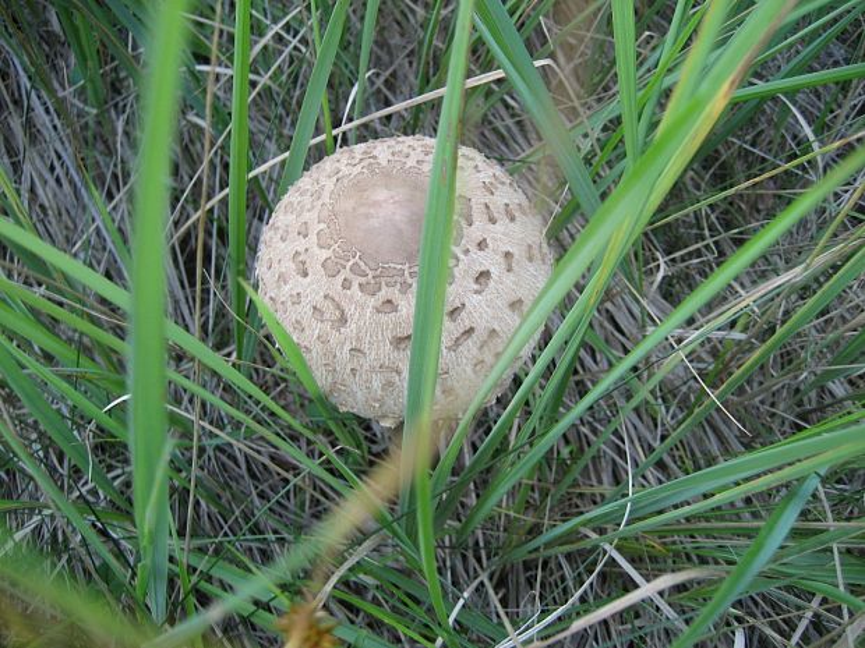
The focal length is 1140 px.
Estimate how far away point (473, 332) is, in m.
0.455
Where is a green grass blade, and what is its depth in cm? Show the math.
Location: (666, 329)
Edges: (459, 533), (864, 148)
Apparent span = √((864 - 459)² + (533 - 148)²) = 559 px
True span ≈ 17.9 cm
Depth = focal length × true span / apparent span = 1140 × 17.9 / 559 = 36.5 cm
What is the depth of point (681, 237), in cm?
61.7
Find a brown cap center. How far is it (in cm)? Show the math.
Location: (382, 216)
Edges: (378, 173), (388, 262)
Apparent span = √((388 - 378)² + (262 - 173)²) = 90 px
True span ≈ 3.7 cm
Depth = focal length × true span / apparent span = 1140 × 3.7 / 90 = 46.9 cm
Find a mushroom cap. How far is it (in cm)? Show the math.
Location: (377, 273)
Edges: (260, 282), (550, 262)
Apparent span = √((550 - 260)² + (282 - 262)²) = 291 px
True span ≈ 11.9 cm
Depth = focal length × true span / apparent span = 1140 × 11.9 / 291 = 46.6 cm
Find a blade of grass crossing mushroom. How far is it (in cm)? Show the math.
Location: (302, 369)
Edges: (244, 282), (363, 453)
Apparent span = √((363 - 244)² + (453 - 282)²) = 208 px
True span ≈ 7.7 cm
Depth = focal length × true span / apparent span = 1140 × 7.7 / 208 = 42.2 cm
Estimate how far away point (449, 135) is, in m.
0.352
